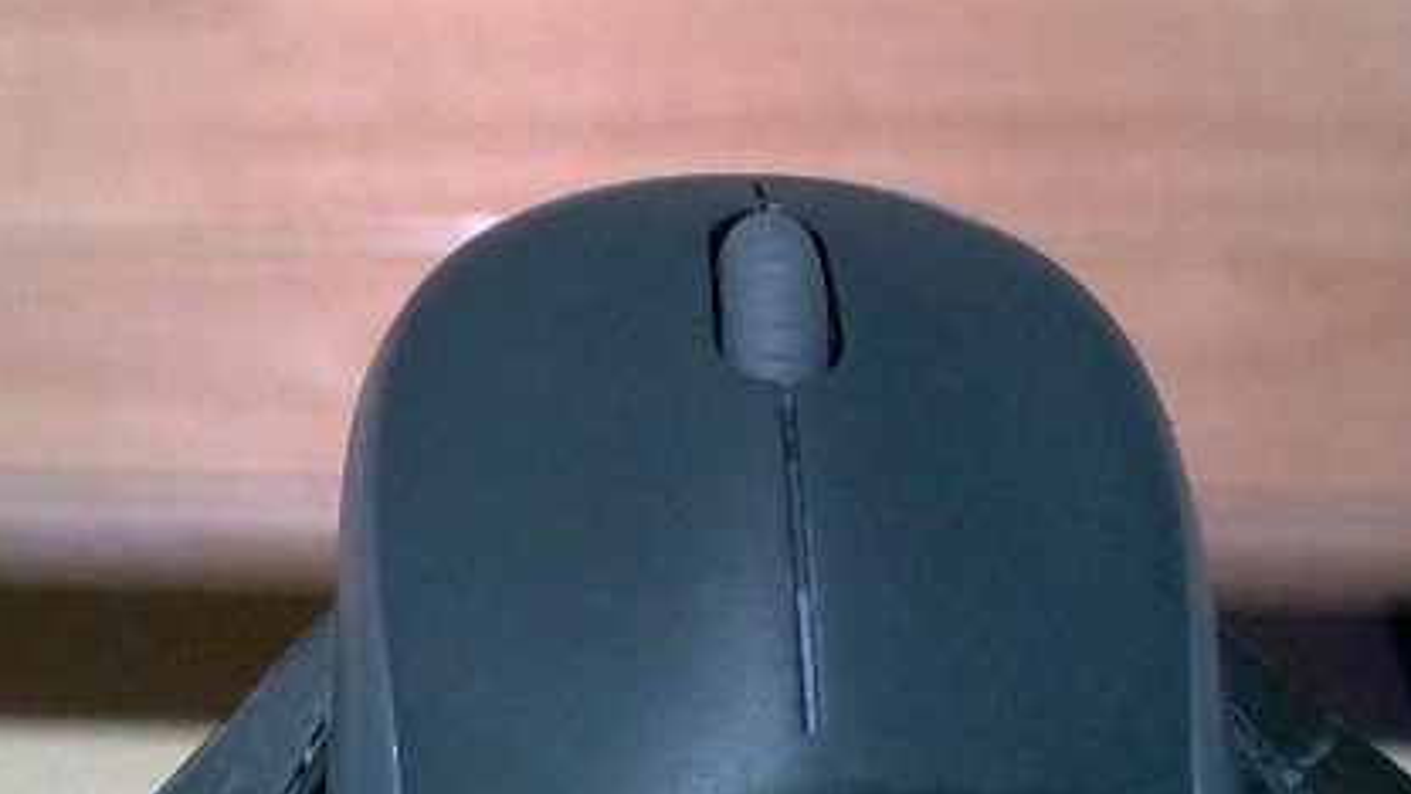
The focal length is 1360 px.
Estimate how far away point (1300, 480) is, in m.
0.189
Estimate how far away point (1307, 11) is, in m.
0.252
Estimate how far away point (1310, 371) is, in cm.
20.0
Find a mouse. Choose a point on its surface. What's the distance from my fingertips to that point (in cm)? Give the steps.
Where the fingertips would meet: at (744, 632), depth ≈ 10.0 cm
Mouse: at (785, 785), depth ≈ 7.0 cm
Ahead = object depth − fingertip depth = 7.0 − 10.0 = -3.0 cm
Right of the fingertips ≈ 0.0 cm
Down from the fingertips ≈ 0.1 cm
Distance = √(ahead² + right² + down²) = √((-3.0)² + 0.0² + 0.1²) = 3.0 cm
